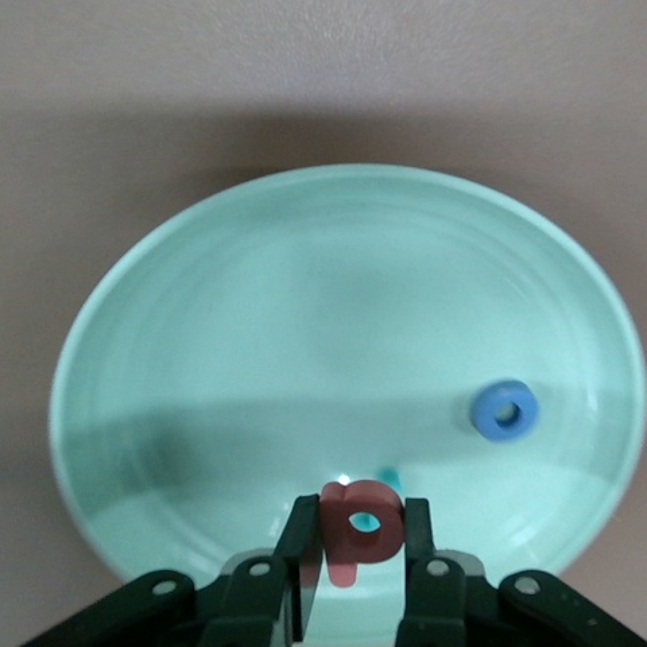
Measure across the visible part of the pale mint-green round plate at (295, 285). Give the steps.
Real size ≈ 18.3 cm
Opposite edges: (55, 376), (644, 371)
Size in pixels = √((644 - 55)² + (376 - 371)²) = 589 px
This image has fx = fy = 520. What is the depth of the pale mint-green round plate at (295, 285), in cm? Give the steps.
Depth = focal length × real size / size in pixels = 520 × 18.3 / 589 = 16.2 cm
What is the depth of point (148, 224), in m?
0.16
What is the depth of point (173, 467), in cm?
18.9
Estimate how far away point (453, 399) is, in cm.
19.6
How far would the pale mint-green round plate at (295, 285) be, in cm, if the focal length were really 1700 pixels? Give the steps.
Depth = focal length × real size / size in pixels = 1700 × 18.3 / 589 = 52.8 cm
